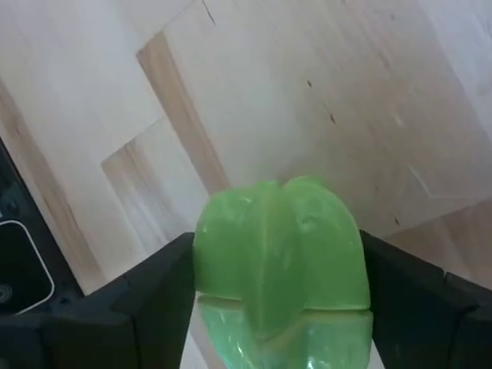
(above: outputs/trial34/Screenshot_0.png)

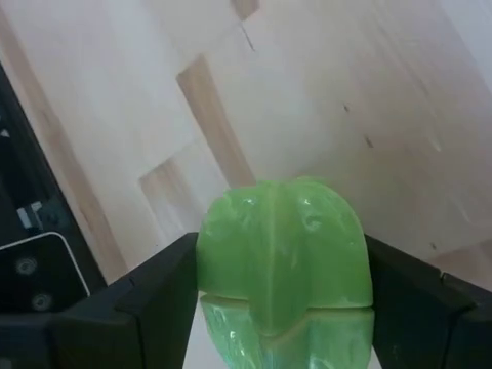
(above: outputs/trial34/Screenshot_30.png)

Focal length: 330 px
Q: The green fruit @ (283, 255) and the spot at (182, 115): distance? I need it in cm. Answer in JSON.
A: {"estimate_cm": 8.1}
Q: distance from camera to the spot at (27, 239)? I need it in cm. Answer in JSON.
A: {"estimate_cm": 15.7}
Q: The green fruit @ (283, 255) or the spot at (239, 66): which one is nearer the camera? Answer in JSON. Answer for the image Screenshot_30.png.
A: {"estimate": "green fruit @ (283, 255)"}
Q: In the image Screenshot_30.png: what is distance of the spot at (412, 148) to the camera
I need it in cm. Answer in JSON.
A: {"estimate_cm": 10.2}
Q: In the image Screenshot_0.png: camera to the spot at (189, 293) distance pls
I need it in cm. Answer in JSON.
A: {"estimate_cm": 9.5}
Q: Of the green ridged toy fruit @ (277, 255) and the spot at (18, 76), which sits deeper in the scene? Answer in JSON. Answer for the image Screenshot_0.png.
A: {"estimate": "spot at (18, 76)"}
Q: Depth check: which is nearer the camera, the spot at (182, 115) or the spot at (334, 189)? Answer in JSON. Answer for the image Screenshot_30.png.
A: {"estimate": "spot at (334, 189)"}
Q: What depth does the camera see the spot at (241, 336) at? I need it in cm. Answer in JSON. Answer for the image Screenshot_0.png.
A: {"estimate_cm": 8.3}
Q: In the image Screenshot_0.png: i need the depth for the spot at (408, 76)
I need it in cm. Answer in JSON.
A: {"estimate_cm": 8.8}
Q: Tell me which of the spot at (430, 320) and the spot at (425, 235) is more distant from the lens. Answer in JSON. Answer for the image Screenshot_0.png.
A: {"estimate": "spot at (425, 235)"}
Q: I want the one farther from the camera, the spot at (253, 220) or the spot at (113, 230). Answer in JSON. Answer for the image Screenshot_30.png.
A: {"estimate": "spot at (113, 230)"}
